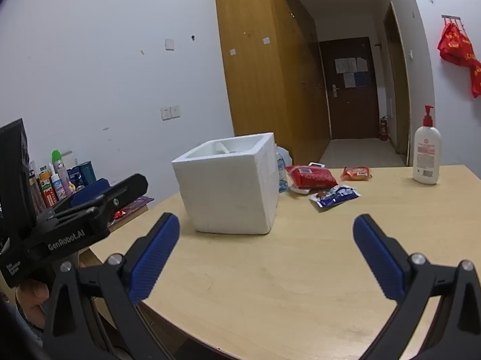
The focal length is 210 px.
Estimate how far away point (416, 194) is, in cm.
38.7
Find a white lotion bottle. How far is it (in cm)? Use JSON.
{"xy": [426, 160], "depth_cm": 40.1}
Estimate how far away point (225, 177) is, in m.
0.35
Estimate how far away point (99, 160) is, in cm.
86.6
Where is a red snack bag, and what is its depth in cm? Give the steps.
Position in the image: (305, 177)
Endpoints: (290, 176), (333, 176)
Apparent size = 333 - 290 = 43 px
True size: about 11.0 cm
Depth = focal length * true size / apparent size = 210 * 11.0 / 43 = 53.7 cm
